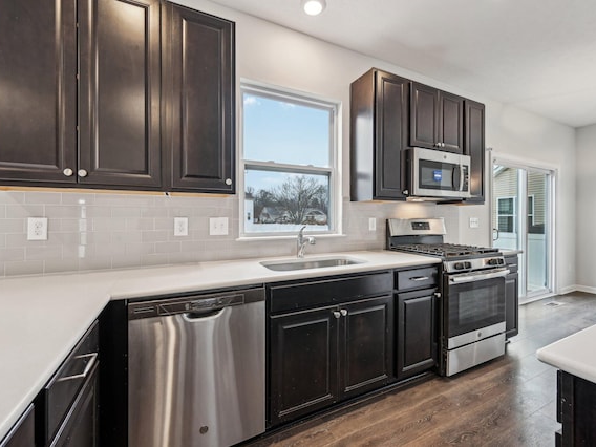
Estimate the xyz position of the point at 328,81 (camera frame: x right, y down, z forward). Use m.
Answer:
(0.28, -1.28, 2.77)

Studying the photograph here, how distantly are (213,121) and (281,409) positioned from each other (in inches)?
69.8

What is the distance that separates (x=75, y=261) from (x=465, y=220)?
12.5 ft

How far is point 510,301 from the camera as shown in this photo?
116 inches

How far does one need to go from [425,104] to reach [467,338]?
207 cm

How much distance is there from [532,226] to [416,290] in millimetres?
3555

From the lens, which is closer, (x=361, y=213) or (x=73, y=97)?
(x=73, y=97)

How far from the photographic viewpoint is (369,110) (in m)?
2.60

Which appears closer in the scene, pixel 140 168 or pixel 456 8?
pixel 140 168

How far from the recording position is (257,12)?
236 centimetres

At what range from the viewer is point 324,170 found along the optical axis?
2.80 m

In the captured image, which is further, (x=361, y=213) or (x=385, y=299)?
(x=361, y=213)

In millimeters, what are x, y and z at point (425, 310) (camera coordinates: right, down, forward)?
(994, 673, 2364)

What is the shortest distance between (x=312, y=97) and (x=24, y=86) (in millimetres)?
1910

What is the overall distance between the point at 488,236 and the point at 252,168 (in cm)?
317

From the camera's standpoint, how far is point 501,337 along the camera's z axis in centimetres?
274

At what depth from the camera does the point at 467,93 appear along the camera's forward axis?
149 inches

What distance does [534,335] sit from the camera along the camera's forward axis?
329cm

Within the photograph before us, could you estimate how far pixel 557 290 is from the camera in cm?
485

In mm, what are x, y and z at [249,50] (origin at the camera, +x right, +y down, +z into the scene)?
(-376, -1342, 2410)

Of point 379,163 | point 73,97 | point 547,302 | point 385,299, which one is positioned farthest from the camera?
point 547,302

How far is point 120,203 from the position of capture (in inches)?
78.9

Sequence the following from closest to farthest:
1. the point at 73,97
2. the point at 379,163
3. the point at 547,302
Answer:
the point at 73,97 → the point at 379,163 → the point at 547,302
